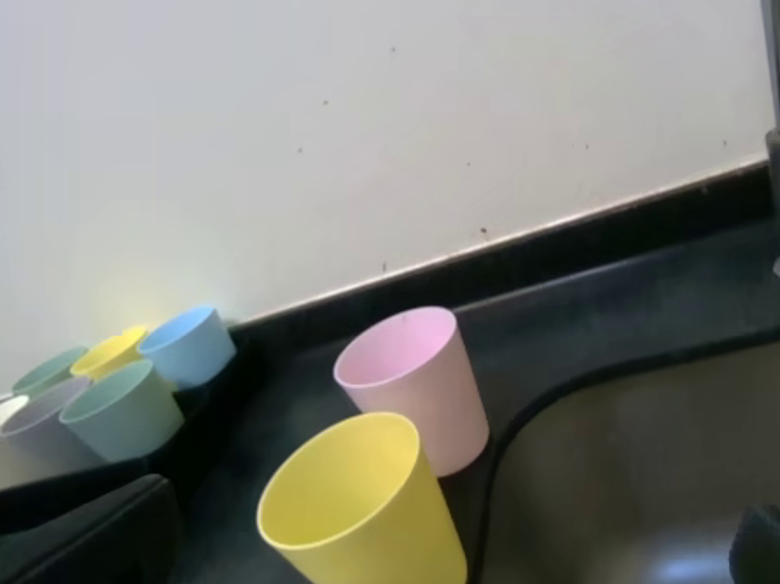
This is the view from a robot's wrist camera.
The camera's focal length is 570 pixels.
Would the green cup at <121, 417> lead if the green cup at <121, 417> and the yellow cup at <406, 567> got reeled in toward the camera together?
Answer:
no
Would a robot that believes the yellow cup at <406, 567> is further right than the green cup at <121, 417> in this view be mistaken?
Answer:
no
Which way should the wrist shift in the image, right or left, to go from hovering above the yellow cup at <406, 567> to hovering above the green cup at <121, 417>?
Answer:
left
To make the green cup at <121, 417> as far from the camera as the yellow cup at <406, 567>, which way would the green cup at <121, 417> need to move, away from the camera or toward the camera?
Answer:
toward the camera
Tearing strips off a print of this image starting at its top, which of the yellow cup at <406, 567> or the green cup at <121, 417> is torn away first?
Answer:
the green cup
